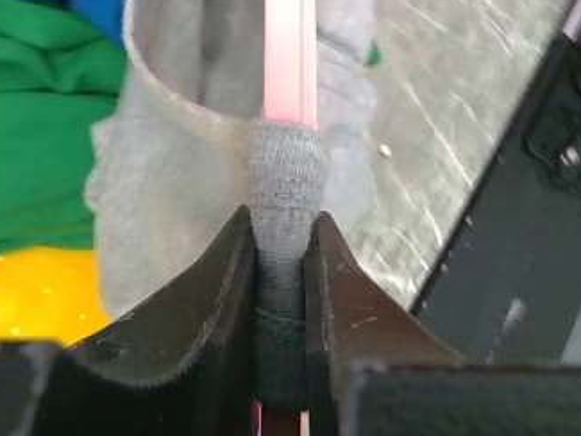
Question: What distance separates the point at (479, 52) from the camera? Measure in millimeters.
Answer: ~543 millimeters

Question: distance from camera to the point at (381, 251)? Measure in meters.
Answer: ~0.491 meters

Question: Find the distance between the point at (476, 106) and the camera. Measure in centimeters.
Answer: ~53.4 centimeters

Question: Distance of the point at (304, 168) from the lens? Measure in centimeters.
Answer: ~12.3 centimeters

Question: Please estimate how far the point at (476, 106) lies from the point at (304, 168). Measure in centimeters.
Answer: ~44.3 centimeters

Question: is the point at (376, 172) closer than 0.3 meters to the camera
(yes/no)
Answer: no

